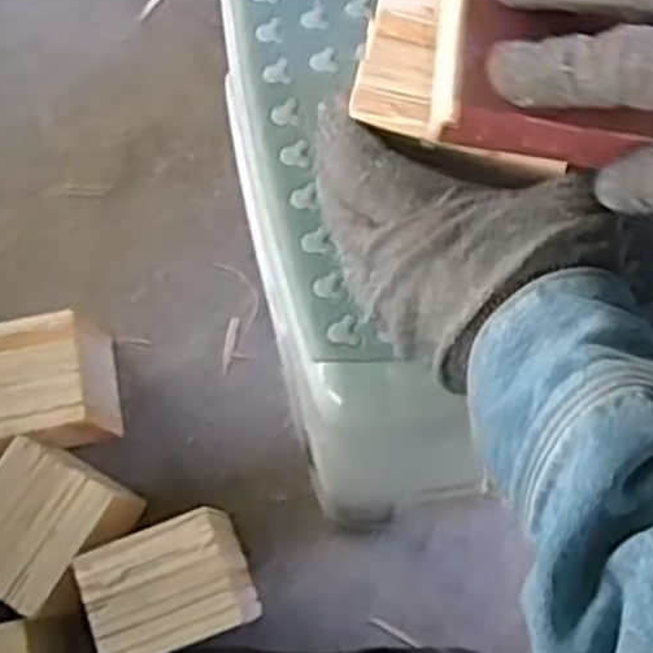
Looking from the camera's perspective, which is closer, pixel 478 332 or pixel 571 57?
pixel 571 57

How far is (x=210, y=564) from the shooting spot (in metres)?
0.67

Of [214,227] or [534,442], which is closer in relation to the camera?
[534,442]

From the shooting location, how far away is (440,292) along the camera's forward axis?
39.4 cm

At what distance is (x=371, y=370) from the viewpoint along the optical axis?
0.48 metres

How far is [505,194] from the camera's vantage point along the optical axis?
0.40 metres

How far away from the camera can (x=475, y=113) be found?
0.36 meters

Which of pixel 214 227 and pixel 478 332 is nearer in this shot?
pixel 478 332

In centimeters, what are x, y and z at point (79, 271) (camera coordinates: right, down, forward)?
(-19.8, -4.5, 82.4)

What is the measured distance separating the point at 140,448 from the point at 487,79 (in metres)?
0.51

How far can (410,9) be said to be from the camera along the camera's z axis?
0.41 metres

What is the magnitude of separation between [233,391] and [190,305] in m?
0.08

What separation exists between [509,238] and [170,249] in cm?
47.8

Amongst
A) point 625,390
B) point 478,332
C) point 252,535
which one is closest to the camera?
point 625,390

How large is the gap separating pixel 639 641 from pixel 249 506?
511 millimetres

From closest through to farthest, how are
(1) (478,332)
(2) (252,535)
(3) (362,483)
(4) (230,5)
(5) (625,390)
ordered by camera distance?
(5) (625,390) < (1) (478,332) < (4) (230,5) < (3) (362,483) < (2) (252,535)

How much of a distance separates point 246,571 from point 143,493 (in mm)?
100

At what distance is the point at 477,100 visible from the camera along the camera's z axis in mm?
353

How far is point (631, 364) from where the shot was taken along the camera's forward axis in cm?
33.7

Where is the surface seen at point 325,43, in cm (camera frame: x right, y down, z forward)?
(0.0, -14.8, 51.6)

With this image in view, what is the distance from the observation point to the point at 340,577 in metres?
0.74

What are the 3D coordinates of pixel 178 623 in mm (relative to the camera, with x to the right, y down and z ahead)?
(-95, 193, 659)

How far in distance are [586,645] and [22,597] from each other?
0.47 meters
